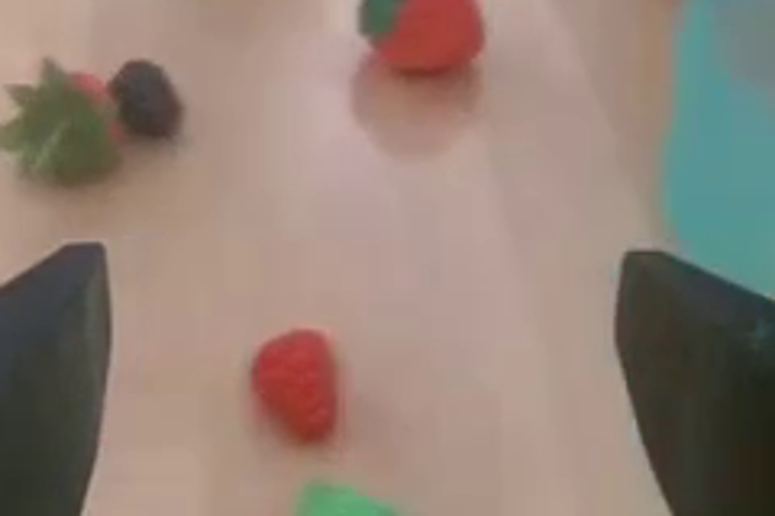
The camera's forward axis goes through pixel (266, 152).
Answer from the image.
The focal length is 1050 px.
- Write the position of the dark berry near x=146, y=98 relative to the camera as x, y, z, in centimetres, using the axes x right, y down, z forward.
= (-3.9, -1.5, 35.4)
